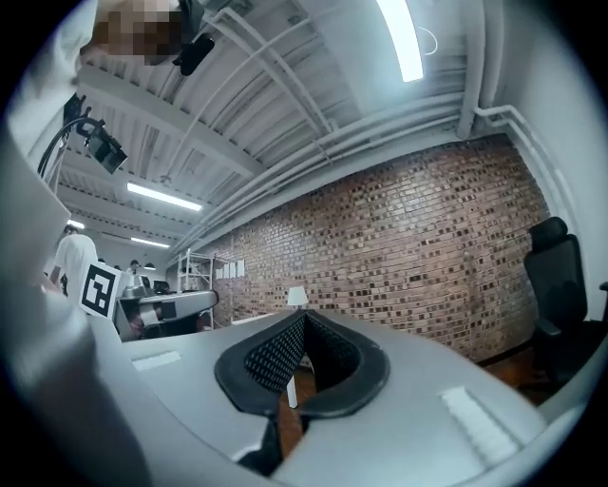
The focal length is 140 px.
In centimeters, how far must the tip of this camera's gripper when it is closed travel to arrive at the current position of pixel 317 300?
159.3

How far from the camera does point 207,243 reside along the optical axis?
11.503 ft

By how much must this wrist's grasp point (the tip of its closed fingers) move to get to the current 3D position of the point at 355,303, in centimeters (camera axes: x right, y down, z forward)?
(50.7, 59.6, 123.0)

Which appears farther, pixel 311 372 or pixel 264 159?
pixel 264 159

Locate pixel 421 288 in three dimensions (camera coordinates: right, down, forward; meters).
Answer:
(1.036, 0.442, 1.052)

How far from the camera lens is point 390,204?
53.52 inches

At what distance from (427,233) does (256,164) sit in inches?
94.25

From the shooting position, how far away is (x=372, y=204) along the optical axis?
146.6cm

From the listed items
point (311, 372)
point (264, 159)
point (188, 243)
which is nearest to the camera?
point (311, 372)

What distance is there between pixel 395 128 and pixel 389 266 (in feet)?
5.285

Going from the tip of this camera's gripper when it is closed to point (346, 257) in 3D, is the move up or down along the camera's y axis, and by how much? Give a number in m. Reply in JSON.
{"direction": "down", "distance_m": 0.136}

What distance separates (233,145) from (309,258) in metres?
1.879

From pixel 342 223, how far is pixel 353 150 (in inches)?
34.21

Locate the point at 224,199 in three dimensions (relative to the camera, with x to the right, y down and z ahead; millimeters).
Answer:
(-1729, -856, 2741)

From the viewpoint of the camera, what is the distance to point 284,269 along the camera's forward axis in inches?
74.87

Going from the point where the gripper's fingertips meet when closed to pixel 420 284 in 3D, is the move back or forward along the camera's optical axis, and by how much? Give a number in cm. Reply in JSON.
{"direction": "forward", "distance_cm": 95.8}

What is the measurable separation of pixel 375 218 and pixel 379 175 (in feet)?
1.768

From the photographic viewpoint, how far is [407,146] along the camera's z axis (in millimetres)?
1347

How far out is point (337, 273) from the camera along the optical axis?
4.965 feet

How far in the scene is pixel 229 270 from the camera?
2.626m

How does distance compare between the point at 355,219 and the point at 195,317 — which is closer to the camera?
the point at 195,317

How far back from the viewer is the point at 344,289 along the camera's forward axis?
4.698 ft

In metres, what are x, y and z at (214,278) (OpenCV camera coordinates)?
(-2.128, 0.891, 2.925)

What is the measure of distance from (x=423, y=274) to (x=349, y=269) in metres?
0.721

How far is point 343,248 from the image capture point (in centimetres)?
153.8

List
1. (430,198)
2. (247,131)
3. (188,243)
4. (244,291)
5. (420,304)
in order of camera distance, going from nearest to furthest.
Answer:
(420,304) → (430,198) → (247,131) → (244,291) → (188,243)

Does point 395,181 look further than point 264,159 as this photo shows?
No
